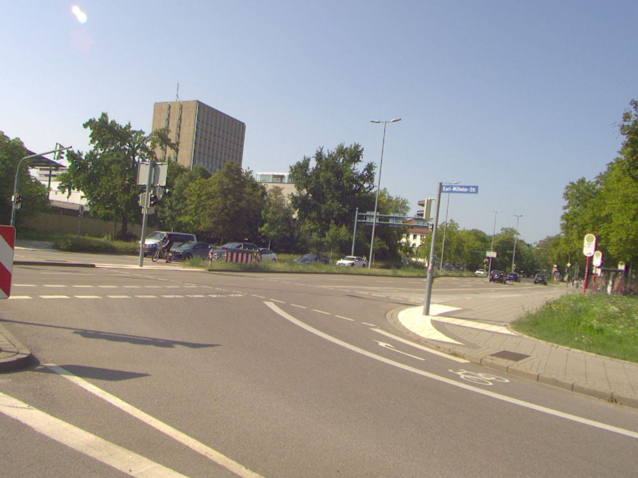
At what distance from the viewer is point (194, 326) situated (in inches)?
337

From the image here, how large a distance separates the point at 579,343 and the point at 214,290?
9.01m

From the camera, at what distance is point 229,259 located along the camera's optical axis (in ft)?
84.0

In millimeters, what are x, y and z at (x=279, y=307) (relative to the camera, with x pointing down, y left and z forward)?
(1617, 997, 12323)

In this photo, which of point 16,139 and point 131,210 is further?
point 131,210

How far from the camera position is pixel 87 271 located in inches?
631

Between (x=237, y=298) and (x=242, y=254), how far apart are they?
13.8 meters

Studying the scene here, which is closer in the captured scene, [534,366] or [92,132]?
[534,366]

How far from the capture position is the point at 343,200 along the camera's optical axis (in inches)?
3126

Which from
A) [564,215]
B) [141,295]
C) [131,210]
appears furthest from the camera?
[564,215]

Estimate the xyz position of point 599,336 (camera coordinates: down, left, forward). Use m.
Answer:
(2.12, -6.27, 12.01)

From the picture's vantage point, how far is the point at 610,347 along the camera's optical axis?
10970 millimetres

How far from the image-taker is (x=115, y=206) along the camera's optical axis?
43.1 metres

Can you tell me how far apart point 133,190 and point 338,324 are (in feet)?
131

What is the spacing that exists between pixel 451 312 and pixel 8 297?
1242cm

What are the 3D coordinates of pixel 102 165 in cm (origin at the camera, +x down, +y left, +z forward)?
(-651, 1983, 4456)

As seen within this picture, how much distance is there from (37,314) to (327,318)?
20.5 ft

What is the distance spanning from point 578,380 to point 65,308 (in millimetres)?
8612

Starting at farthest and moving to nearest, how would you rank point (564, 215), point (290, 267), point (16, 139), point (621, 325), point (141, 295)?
point (564, 215) > point (16, 139) > point (290, 267) > point (621, 325) > point (141, 295)

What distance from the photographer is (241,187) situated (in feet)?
210

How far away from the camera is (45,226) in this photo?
164 feet

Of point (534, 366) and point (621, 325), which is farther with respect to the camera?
point (621, 325)

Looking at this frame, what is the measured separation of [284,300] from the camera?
44.5 feet
